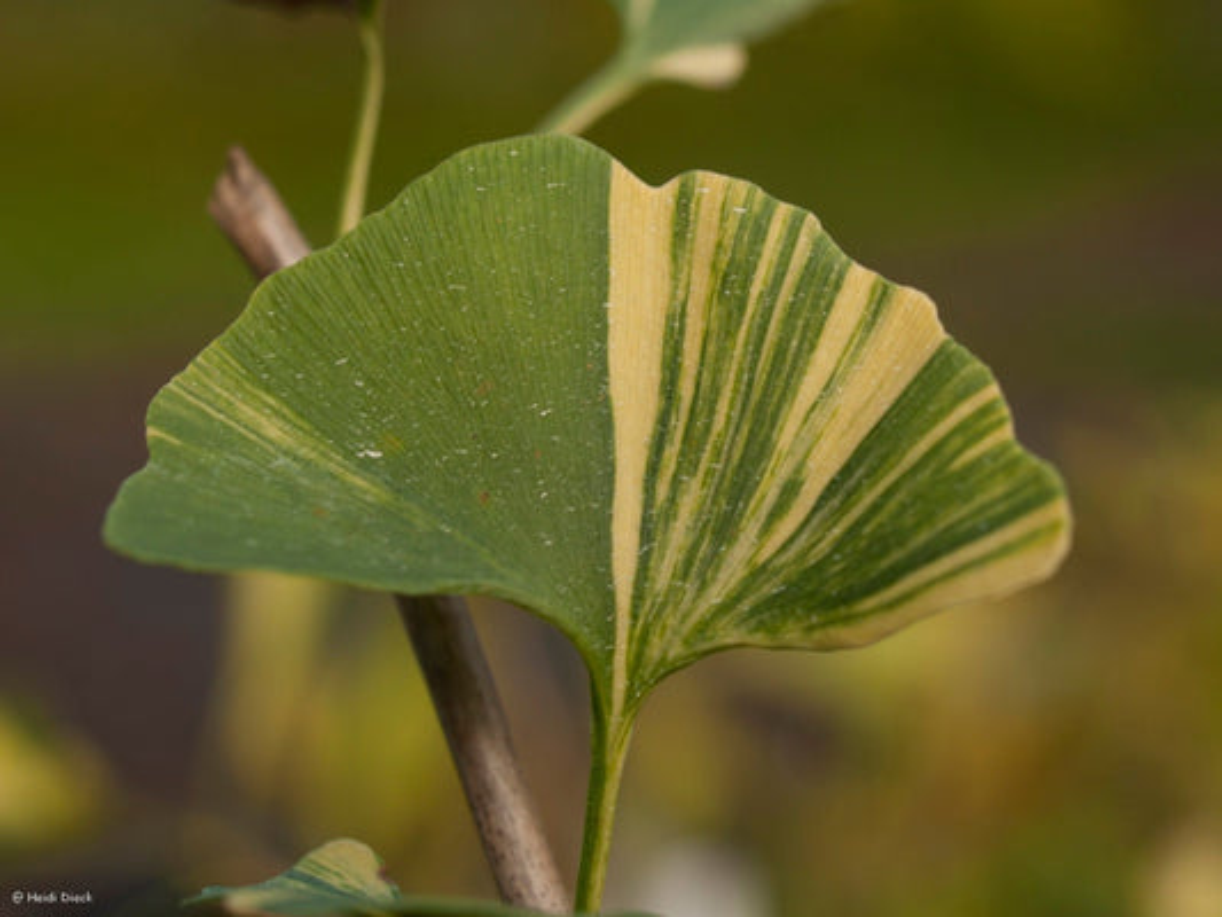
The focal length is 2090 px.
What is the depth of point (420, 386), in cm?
12.2
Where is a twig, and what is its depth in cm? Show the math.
Location: (423, 615)
Opposite edges: (230, 154), (553, 911)
Apparent size = √((553 - 230)² + (911 - 154)²) = 823 px
Physical size ≈ 5.7 cm
Depth = focal length × physical size / apparent size = 2090 × 5.7 / 823 = 14.5 cm
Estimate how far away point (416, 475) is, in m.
0.12
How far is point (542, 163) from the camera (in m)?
0.12
